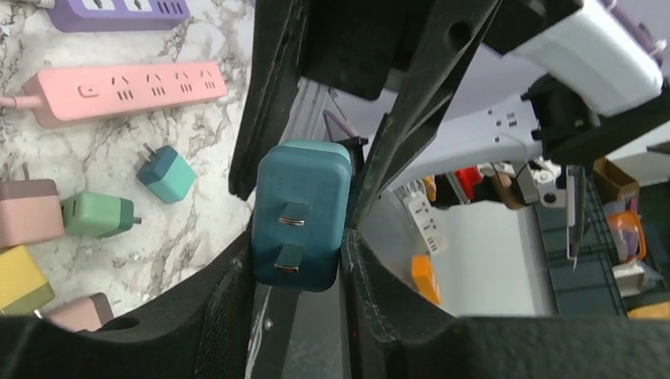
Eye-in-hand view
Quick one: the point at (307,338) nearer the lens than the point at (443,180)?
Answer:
yes
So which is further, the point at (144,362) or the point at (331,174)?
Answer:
the point at (331,174)
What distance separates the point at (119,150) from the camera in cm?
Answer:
~40.8 centimetres
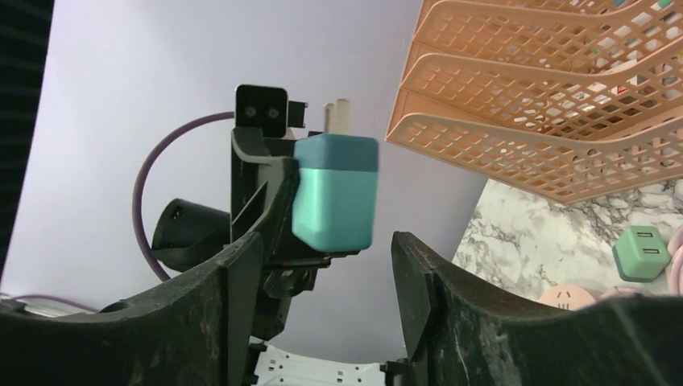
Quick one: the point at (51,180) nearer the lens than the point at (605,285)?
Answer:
no
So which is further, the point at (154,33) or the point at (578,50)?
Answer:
the point at (154,33)
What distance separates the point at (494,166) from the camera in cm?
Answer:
~44.0 centimetres
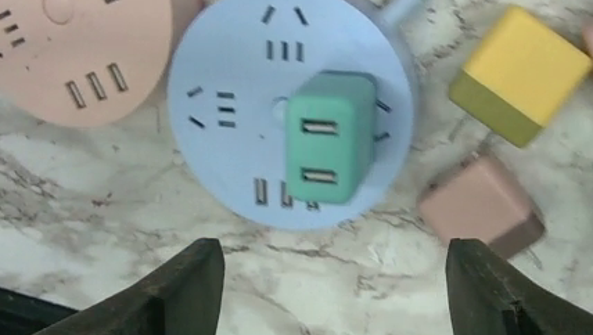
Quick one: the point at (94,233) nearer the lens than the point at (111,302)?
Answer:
no
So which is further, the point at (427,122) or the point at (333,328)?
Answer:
the point at (333,328)
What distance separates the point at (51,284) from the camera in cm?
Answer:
~36.7 centimetres
